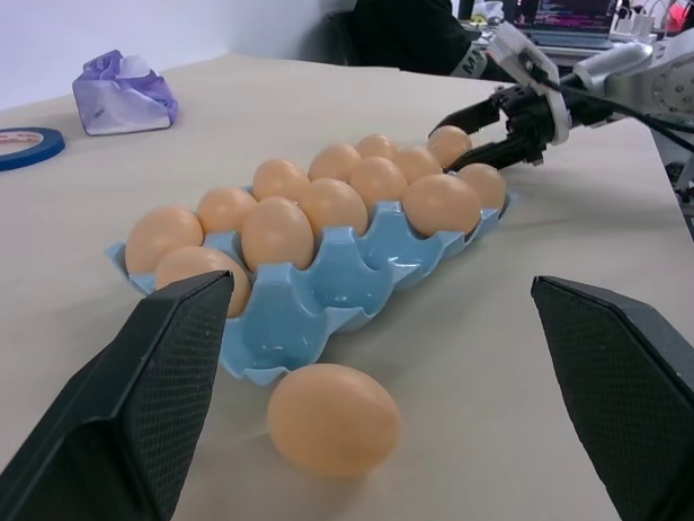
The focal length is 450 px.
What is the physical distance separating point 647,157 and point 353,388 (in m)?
0.45

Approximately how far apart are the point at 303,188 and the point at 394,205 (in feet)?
0.17

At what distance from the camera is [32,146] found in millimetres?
433

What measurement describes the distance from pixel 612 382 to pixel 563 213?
29.5 cm

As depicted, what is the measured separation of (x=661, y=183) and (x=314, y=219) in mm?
341

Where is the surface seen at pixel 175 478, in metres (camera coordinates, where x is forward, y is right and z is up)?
(0.071, -0.028, -0.035)

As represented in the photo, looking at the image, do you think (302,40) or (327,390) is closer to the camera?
(327,390)

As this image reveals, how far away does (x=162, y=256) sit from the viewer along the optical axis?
0.21 metres

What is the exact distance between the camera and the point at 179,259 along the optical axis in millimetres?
196

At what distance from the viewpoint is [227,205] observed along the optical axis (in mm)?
237

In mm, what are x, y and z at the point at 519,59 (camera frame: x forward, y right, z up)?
(338, 134, 157)

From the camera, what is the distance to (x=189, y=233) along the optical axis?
22.4cm

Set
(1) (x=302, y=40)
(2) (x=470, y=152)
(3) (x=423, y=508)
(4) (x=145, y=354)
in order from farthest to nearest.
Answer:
1. (1) (x=302, y=40)
2. (2) (x=470, y=152)
3. (3) (x=423, y=508)
4. (4) (x=145, y=354)

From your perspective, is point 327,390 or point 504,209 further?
point 504,209

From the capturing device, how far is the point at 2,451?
0.552 feet

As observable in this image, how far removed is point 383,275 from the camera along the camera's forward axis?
21.4 cm

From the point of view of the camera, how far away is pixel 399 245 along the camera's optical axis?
0.783 ft

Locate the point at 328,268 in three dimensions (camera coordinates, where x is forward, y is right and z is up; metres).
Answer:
(0.215, -0.009, -0.004)

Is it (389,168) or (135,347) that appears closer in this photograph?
(135,347)

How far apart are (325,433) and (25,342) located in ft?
0.55

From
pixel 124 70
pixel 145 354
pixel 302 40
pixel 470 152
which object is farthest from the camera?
pixel 302 40

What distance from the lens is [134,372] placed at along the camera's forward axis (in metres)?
0.06

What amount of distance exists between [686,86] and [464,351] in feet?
0.96
